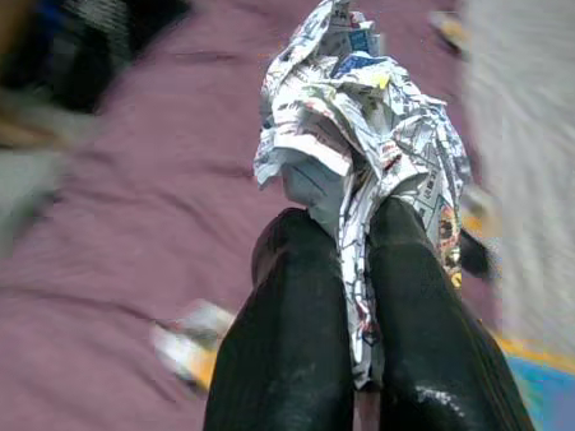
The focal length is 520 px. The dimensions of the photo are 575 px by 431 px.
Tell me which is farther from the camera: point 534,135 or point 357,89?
point 534,135

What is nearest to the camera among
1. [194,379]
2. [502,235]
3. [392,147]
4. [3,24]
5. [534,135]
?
[392,147]

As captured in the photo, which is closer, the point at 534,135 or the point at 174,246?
the point at 174,246

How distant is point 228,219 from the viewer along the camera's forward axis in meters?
0.499

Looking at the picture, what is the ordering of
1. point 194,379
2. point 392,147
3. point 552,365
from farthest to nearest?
1. point 552,365
2. point 194,379
3. point 392,147

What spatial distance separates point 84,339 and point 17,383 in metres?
0.051

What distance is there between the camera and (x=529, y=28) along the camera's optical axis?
95.7 centimetres

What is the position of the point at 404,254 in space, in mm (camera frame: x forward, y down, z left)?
(71, 5, -16)

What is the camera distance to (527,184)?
64.3 centimetres

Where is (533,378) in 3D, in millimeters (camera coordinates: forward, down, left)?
(438, 137, -208)

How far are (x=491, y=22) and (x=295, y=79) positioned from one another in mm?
996

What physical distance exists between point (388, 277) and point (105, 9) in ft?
3.686

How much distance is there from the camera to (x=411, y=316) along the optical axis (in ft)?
0.210

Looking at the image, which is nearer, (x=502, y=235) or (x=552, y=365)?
(x=552, y=365)

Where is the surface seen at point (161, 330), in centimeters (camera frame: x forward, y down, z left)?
(41.1, 9.0, 9.9)

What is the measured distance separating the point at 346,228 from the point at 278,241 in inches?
0.44

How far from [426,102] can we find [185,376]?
1.082ft

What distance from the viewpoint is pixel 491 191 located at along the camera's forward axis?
626mm

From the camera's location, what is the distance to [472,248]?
1.752 ft

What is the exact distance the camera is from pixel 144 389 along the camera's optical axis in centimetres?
37.8

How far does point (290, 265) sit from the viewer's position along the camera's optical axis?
69 mm

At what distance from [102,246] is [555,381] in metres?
0.408

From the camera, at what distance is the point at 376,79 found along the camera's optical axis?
0.104 metres
